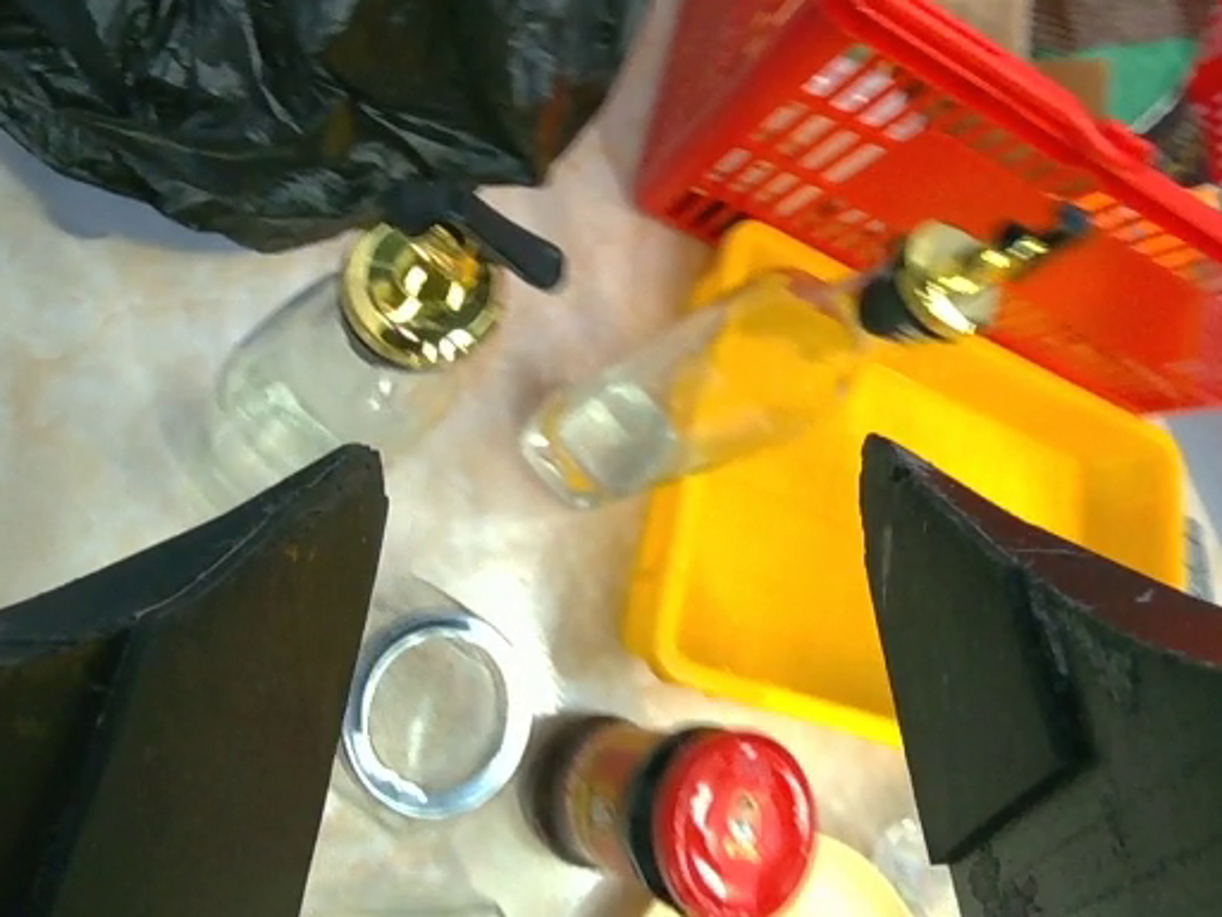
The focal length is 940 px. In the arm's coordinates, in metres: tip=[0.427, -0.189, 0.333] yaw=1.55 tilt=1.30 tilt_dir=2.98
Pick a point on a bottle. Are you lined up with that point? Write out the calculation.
Bottle: at (755, 366)
Going straight down, the gripper lands at: (302, 636)
Gap right in the picture: about 0.118 m
Gap up in the picture: about 0.083 m
Picture right, in the arm's axes = (cos(yaw), sin(yaw)) = (cos(1.55), sin(1.55)) = (0.021, 1.000)
Picture up, in the arm's axes = (-sin(yaw), cos(yaw)) = (-1.000, 0.021)
Move = gap right * picture right + gap up * picture up = 0.118 * (0.021, 1.000) + 0.083 * (-1.000, 0.021) = (-0.081, 0.120) m
Goal = tip + move = (0.427, -0.189) + (-0.081, 0.120) = (0.346, -0.069) m
Distance to move = sqrt((-0.081)^2 + 0.120^2) = 0.145 m
Lined up (within 0.02 m)? 0.145 >= 0.02, so no
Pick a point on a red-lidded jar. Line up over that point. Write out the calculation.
Red-lidded jar: at (702, 815)
Going straight down, the gripper lands at: (302, 636)
Gap right in the picture: about 0.123 m
Gap up in the picture: about -0.065 m
Picture right, in the arm's axes = (cos(yaw), sin(yaw)) = (cos(1.55), sin(1.55)) = (0.021, 1.000)
Picture up, in the arm's axes = (-sin(yaw), cos(yaw)) = (-1.000, 0.021)
Move = gap right * picture right + gap up * picture up = 0.123 * (0.021, 1.000) + (-0.065) * (-1.000, 0.021) = (0.068, 0.122) m
Goal = tip + move = (0.427, -0.189) + (0.068, 0.122) = (0.495, -0.067) m
Distance to move = sqrt(0.068^2 + 0.122^2) = 0.140 m
Lined up already (within 0.02 m)? 0.140 >= 0.02, so no
